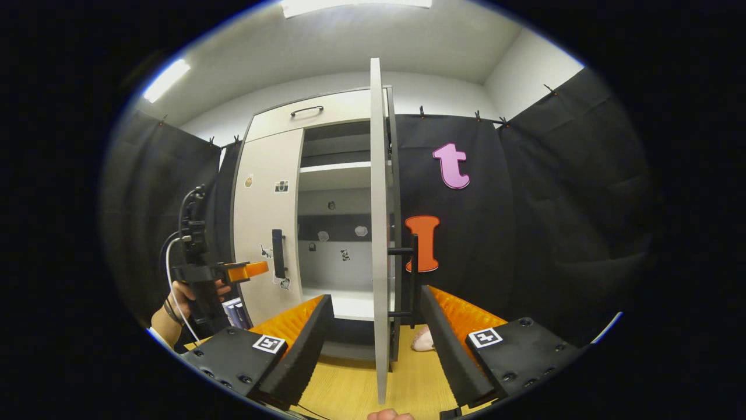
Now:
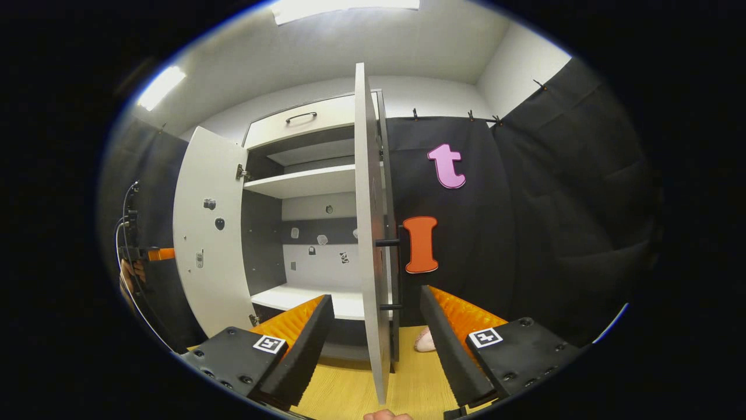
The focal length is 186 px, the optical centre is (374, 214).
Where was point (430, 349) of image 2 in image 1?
[427, 349]
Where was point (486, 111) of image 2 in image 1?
[493, 112]
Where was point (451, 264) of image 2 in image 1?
[451, 264]
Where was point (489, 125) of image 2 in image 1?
[496, 126]
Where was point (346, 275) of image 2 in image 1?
[347, 273]
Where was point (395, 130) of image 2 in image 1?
[401, 128]
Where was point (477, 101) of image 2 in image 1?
[483, 102]
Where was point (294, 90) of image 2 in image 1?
[299, 83]
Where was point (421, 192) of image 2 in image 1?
[425, 191]
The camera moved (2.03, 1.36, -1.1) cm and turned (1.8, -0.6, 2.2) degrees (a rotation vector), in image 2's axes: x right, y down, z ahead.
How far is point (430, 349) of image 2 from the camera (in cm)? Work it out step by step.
In image 1: (427, 349)
Lens distortion: too large to triangulate
Depth by eye: about 52.8 cm
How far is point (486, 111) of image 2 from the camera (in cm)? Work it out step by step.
In image 1: (493, 112)
Lens distortion: too large to triangulate
Depth by eye: about 141.1 cm
